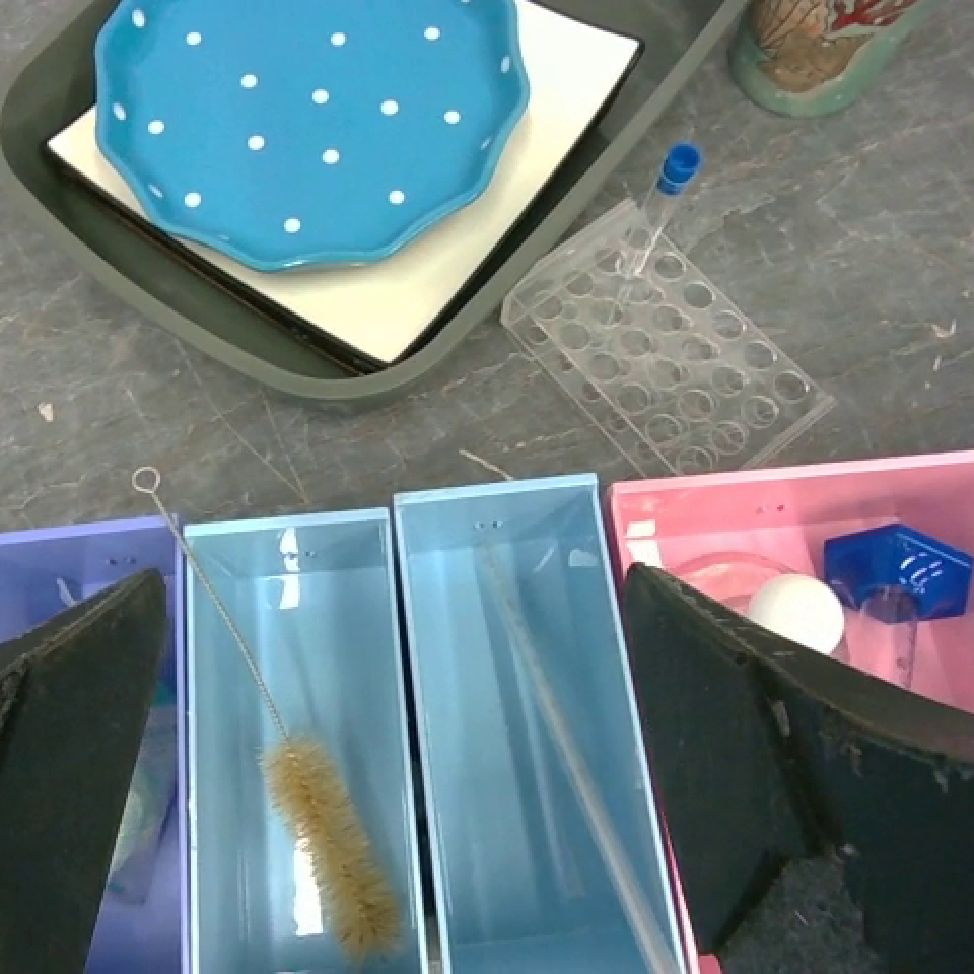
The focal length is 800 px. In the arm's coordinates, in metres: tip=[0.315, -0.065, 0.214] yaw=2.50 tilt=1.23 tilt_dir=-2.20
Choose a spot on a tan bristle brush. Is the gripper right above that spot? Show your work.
Tan bristle brush: pixel (329, 853)
Going straight down, the gripper lands at: (413, 675)
Gap right in the image ≈ -0.032 m
Gap up in the image ≈ -0.060 m
Image right, in the arm's axes = (cos(yaw), sin(yaw)) = (cos(2.50), sin(2.50)) = (-0.801, 0.598)
Image up, in the arm's axes = (-sin(yaw), cos(yaw)) = (-0.598, -0.801)
Move = gap right × image right + gap up × image up = -0.032 × (-0.801, 0.598) + (-0.060) × (-0.598, -0.801) = (0.062, 0.029) m
Target = tip + move = (0.315, -0.065) + (0.062, 0.029) = (0.377, -0.036) m
Length of the move = √(0.062² + 0.029²) = 0.068 m
Lined up (within 0.02 m)? 0.068 ≥ 0.02, so no
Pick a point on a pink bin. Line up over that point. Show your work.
Pink bin: pixel (719, 508)
Going straight down, the gripper lands at: (413, 675)
Gap right in the image ≈ 0.121 m
Gap up in the image ≈ 0.068 m
Image right, in the arm's axes = (cos(yaw), sin(yaw)) = (cos(2.50), sin(2.50)) = (-0.801, 0.598)
Image up, in the arm's axes = (-sin(yaw), cos(yaw)) = (-0.598, -0.801)
Move = gap right × image right + gap up × image up = 0.121 × (-0.801, 0.598) + 0.068 × (-0.598, -0.801) = (-0.138, 0.018) m
Target = tip + move = (0.315, -0.065) + (-0.138, 0.018) = (0.177, -0.047) m
Length of the move = √((-0.138)² + 0.018²) = 0.139 m
Lined up before moving (within 0.02 m)? 0.139 ≥ 0.02, so no
